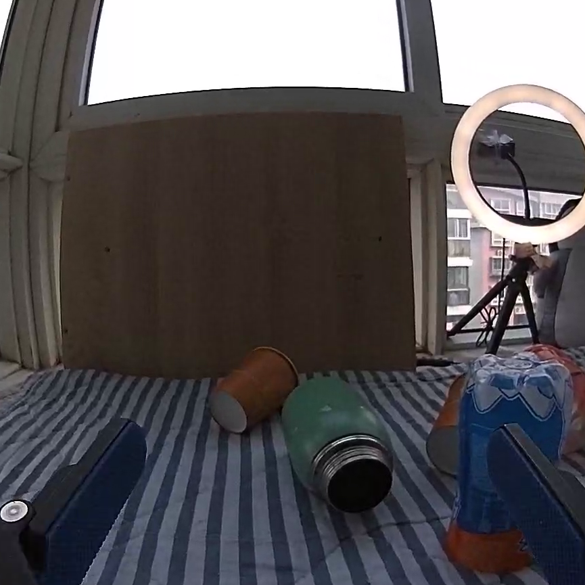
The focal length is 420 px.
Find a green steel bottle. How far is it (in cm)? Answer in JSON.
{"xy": [335, 440], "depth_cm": 27.0}
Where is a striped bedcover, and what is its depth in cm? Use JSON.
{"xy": [222, 569], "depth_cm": 20.9}
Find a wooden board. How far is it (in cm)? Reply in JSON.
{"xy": [212, 239], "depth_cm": 59.6}
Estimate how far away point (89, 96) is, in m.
0.62
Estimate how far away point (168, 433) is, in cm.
39.8
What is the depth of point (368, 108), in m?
0.65
